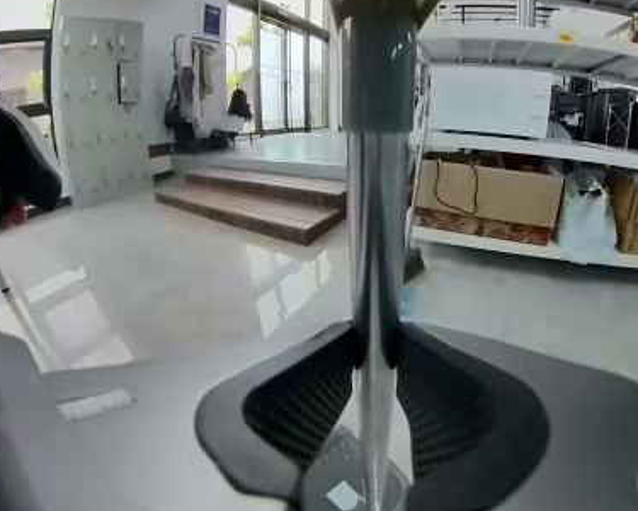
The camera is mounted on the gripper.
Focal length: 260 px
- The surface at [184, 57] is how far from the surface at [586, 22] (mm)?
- 4009 mm.
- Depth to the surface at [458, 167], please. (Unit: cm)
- 75 cm.
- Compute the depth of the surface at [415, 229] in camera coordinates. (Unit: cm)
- 95 cm.
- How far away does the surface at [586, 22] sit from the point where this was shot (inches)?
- 12 in.
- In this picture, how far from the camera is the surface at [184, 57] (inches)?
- 106 in.
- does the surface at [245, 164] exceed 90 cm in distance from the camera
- Yep.
